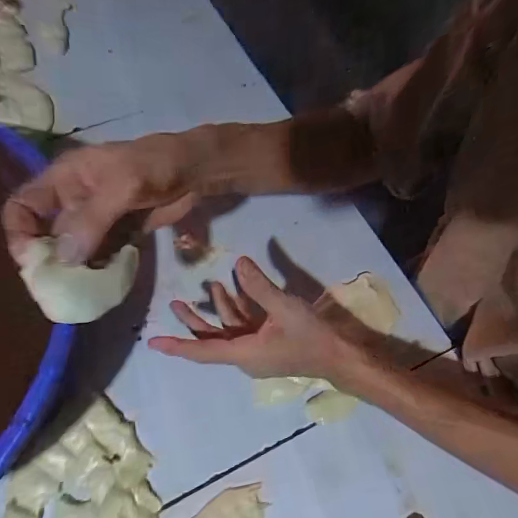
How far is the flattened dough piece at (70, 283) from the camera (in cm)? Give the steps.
Endpoints: (19, 272), (137, 272)
Real span: about 7.4 cm
Apparent span = 137 - 19 = 118 px
Focal length: about 390 px
Distance = focal length * real span / apparent span = 390 * 7.4 / 118 = 24.5 cm
